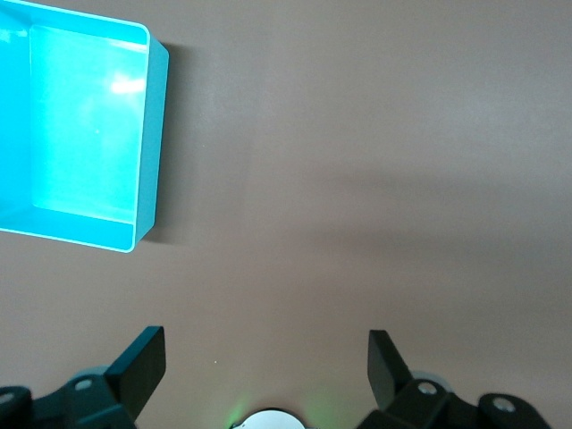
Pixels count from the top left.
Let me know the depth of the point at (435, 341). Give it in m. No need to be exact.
Approx. 0.66 m
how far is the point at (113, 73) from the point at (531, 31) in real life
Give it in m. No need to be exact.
Approx. 0.67 m
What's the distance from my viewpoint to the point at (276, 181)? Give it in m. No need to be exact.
Approx. 0.60 m
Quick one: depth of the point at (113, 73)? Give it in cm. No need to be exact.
Approx. 56 cm
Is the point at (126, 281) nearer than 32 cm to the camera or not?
No
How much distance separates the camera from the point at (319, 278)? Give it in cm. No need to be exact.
Approx. 64 cm
